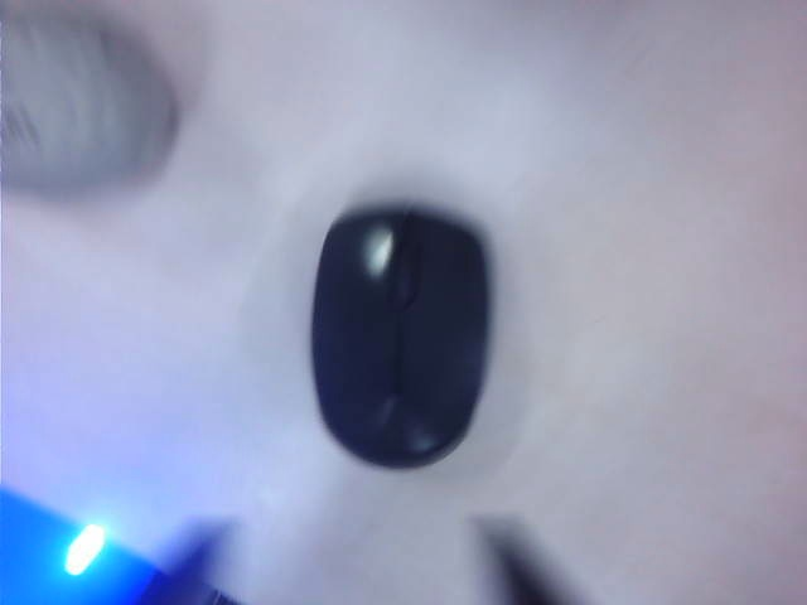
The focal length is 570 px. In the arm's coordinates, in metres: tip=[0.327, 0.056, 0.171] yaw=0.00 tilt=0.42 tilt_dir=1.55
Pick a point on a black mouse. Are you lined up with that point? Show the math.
Black mouse: at (401, 299)
Spot straight below the gripper: (388, 368)
Error right in the picture ≈ 0.005 m
Error up in the picture ≈ 0.024 m
Picture right, in the arm's axes = (cos(yaw), sin(yaw)) = (cos(0.00), sin(0.00)) = (1.000, 0.000)
Picture up, in the arm's axes = (-sin(yaw), cos(yaw)) = (0.000, 1.000)
Move = error right × picture right + error up × picture up = 0.005 × (1.000, 0.000) + 0.024 × (0.000, 1.000) = (0.005, 0.024) m
Target = tip + move = (0.327, 0.056) + (0.005, 0.024) = (0.332, 0.080) m
Length of the move = √(0.005² + 0.024²) = 0.025 m
Lined up (within 0.02 m)? 0.025 ≥ 0.02, so no
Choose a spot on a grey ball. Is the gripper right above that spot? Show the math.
Grey ball: at (88, 100)
Spot straight below the gripper: (388, 368)
Error right in the picture ≈ -0.087 m
Error up in the picture ≈ 0.084 m
Picture right, in the arm's axes = (cos(yaw), sin(yaw)) = (cos(0.00), sin(0.00)) = (1.000, 0.000)
Picture up, in the arm's axes = (-sin(yaw), cos(yaw)) = (0.000, 1.000)
Move = error right × picture right + error up × picture up = -0.087 × (1.000, 0.000) + 0.084 × (0.000, 1.000) = (-0.087, 0.084) m
Target = tip + move = (0.327, 0.056) + (-0.087, 0.084) = (0.240, 0.140) m
Length of the move = √((-0.087)² + 0.084²) = 0.121 m
Lined up (within 0.02 m)? 0.121 ≥ 0.02, so no
